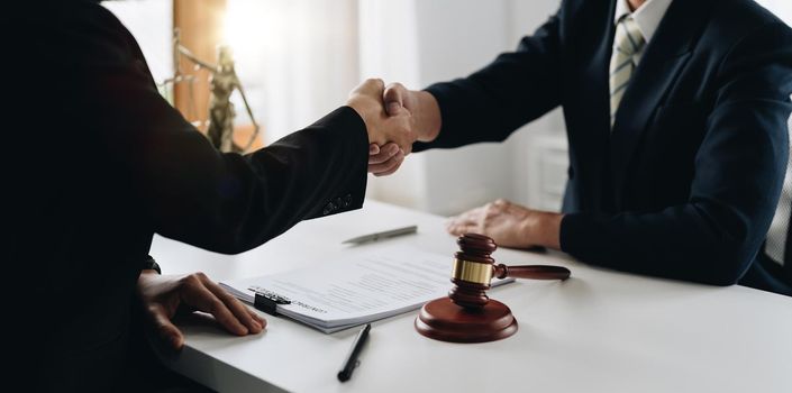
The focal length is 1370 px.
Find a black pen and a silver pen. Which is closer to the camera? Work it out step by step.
Black pen: at (354, 354), depth ≈ 133.9 cm
Silver pen: at (382, 235), depth ≈ 183.9 cm
Comparison: 133.9 < 183.9
Answer: black pen
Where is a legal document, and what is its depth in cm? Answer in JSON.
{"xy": [355, 286], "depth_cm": 156.7}
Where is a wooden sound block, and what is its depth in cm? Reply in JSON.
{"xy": [465, 321], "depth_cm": 140.8}
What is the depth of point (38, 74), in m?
1.246
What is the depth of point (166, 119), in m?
1.285
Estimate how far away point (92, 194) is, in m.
1.298
